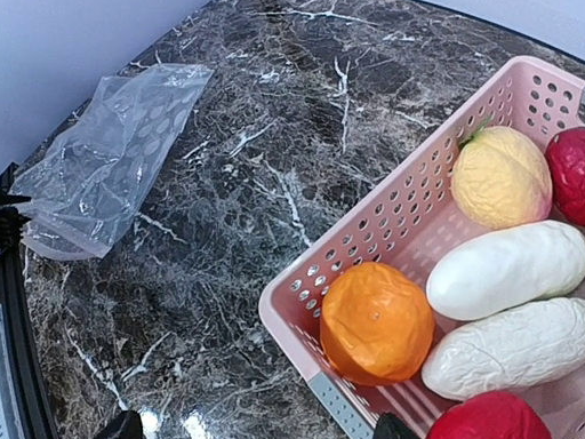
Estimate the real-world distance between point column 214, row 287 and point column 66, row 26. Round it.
0.66 meters
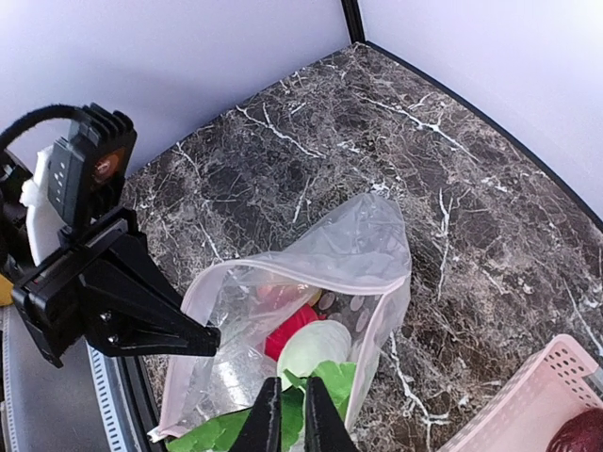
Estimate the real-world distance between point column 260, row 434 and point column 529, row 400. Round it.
0.39 meters
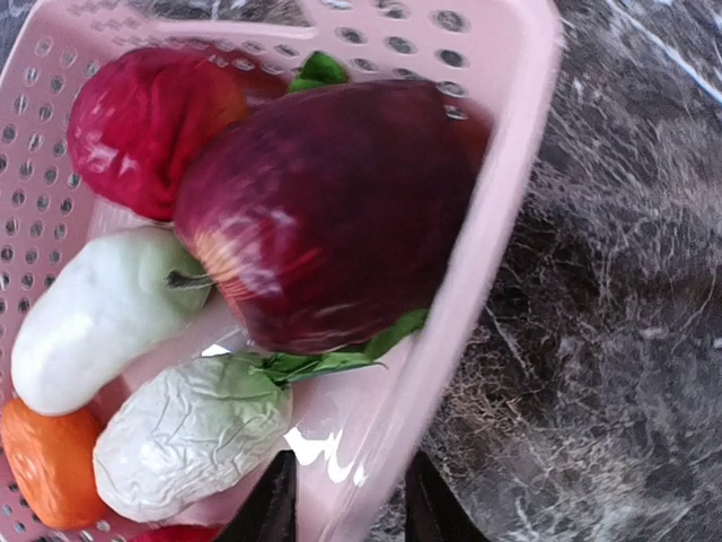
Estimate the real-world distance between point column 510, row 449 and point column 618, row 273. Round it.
0.08 meters
